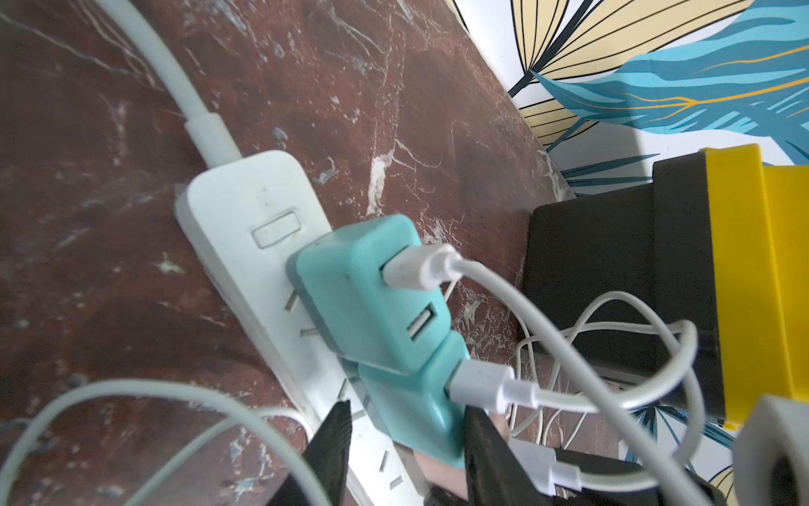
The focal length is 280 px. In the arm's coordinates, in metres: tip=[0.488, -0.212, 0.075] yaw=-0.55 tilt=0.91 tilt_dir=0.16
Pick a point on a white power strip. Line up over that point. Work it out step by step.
White power strip: at (248, 209)
Where the gripper would land: (403, 412)
Offset right in the picture ≈ -0.039 m
Offset up in the picture ≈ 0.064 m
Picture right, in the arm's axes = (cos(yaw), sin(yaw)) = (cos(-0.55), sin(-0.55)) = (0.853, -0.523)
Picture up, in the arm's axes = (-sin(yaw), cos(yaw)) = (0.523, 0.853)
Move = offset right × picture right + offset up × picture up = -0.039 × (0.853, -0.523) + 0.064 × (0.523, 0.853) = (0.000, 0.075) m
New position = tip + move = (0.488, -0.212) + (0.000, 0.075) = (0.488, -0.137) m
Distance to move = √(0.000² + 0.075²) = 0.075 m
Lined up before the move (within 0.02 m)? 0.075 ≥ 0.02, so no
